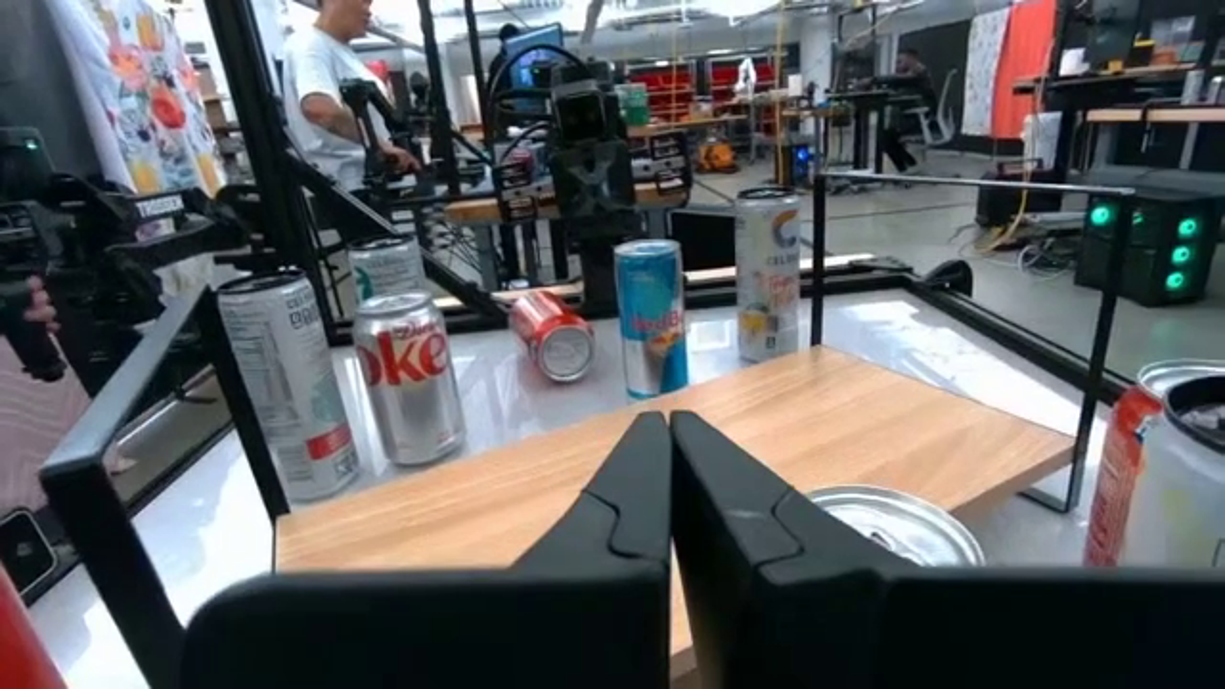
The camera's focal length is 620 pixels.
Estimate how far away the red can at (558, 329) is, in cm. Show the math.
True size ≈ 5.6 cm
Edges: (531, 357), (574, 314)
Size in pixels = √((574 - 531)² + (357 - 314)²) = 61 px
Depth = focal length · true size / size in pixels = 620 · 5.6 / 61 = 56.9 cm
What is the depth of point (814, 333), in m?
0.500
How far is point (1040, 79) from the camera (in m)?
3.919
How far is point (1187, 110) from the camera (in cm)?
295.3
